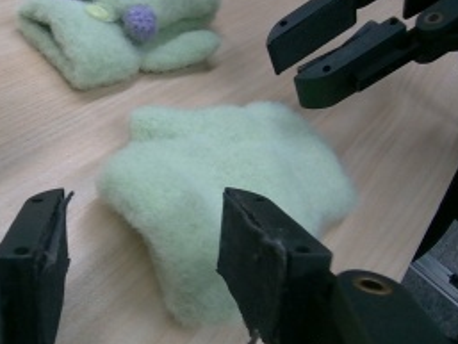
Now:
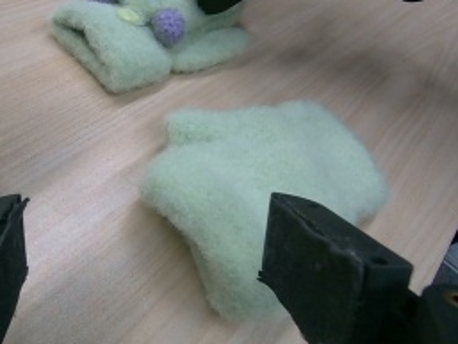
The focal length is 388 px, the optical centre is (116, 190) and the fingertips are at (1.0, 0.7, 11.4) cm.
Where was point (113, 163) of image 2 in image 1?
[73, 160]
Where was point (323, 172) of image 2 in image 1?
[288, 172]
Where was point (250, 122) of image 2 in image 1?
[215, 120]
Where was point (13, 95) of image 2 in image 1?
out of view
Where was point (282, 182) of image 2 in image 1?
[244, 181]
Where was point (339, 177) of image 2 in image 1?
[304, 178]
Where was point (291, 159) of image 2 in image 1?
[255, 159]
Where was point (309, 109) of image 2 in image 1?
[276, 110]
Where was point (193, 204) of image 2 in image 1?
[148, 200]
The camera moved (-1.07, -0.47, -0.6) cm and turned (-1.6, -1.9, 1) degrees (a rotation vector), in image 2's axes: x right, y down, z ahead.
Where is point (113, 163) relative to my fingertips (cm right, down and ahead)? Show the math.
In image 1: (73, 160)
Lens distortion: small
With the camera's turn undone = (73, 160) rotated by (1.6, 1.9, -1) degrees = (85, 150)
Shift in x = 85 - 113 = -28 px
Pixels from centre = 85 - 116 = -31 px
Depth = (focal length * move right - pixels from centre * move ahead) / shift = (388 * (-1.07) - (-31) * (-0.6)) / (-28) = (-415.16 - 18.6) / (-28) = -433.76 / (-28) = 15.5 cm
Right of the camera = (x - centre x) * depth / focal length = (113 - 116) * 15.5 / 388 = -0.1 cm
Down from the camera = (y - centre y) * depth / focal length = (163 - 190) * 15.5 / 388 = -1.1 cm
From the fingertips = (right, down, depth) - fingertips = (-0.1, -1.1, 15.5) - (1.0, 0.7, 11.4) = (-1.1, -1.8, 4.1) cm
Is that point where the fingertips would close? no
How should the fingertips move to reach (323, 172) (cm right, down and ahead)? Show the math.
In image 1: (288, 172)
Lens distortion: small
With the camera's turn undone = (288, 172) rotated by (1.6, 1.9, -1) degrees = (304, 158)
Shift in x = 304 - 323 = -19 px
Pixels from centre = 304 - 116 = 188 px
Depth = (focal length * move right - pixels from centre * move ahead) / shift = (388 * (-1.07) - 188 * (-0.6)) / (-19) = (-415.16 - (-112.8)) / (-19) = -302.36 / (-19) = 15.9 cm
Right of the camera = (x - centre x) * depth / focal length = (323 - 116) * 15.9 / 388 = 8.5 cm
Down from the camera = (y - centre y) * depth / focal length = (172 - 190) * 15.9 / 388 = -0.7 cm
From the fingertips = (right, down, depth) - fingertips = (8.5, -0.7, 15.9) - (1.0, 0.7, 11.4) = (7.5, -1.4, 4.5) cm
Is that point where the fingertips would close? no
